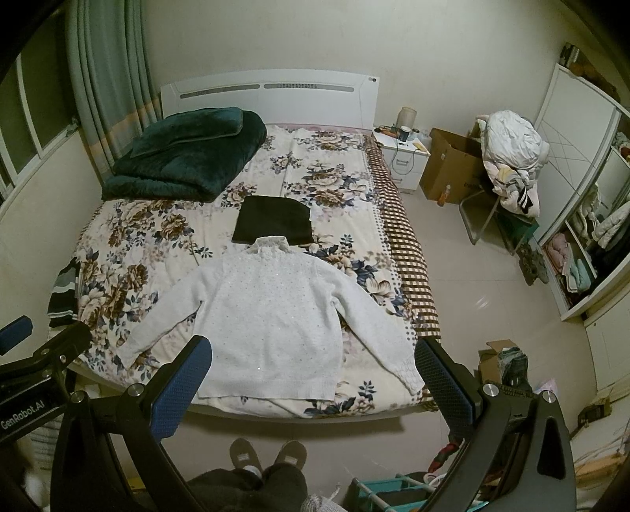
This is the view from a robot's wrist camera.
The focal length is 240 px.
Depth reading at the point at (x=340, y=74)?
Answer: 138cm.
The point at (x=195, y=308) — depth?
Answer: 72cm.
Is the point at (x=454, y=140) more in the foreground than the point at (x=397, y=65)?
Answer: Nope.
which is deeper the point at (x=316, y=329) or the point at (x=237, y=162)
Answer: The point at (x=237, y=162).
